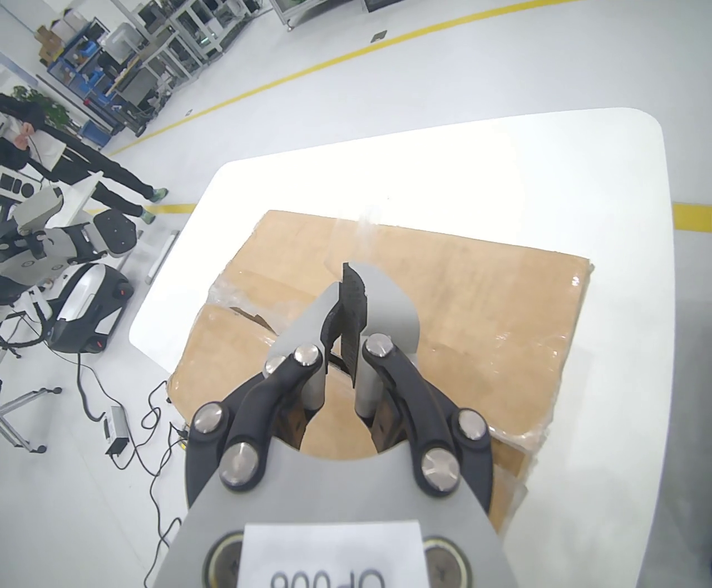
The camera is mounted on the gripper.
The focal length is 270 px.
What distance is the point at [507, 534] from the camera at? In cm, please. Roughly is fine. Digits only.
23

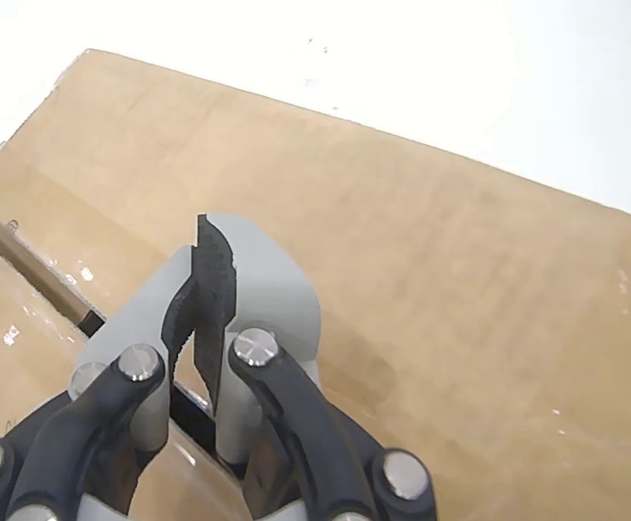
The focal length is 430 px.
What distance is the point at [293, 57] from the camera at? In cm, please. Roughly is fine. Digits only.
40

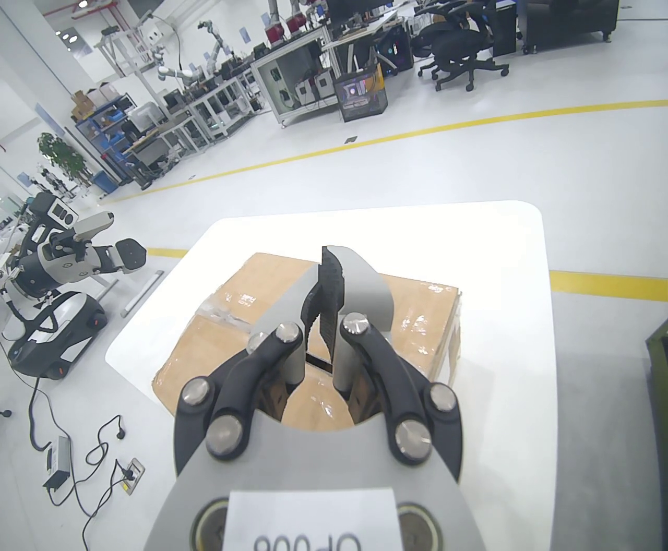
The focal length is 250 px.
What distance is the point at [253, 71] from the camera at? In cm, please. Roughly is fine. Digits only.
321

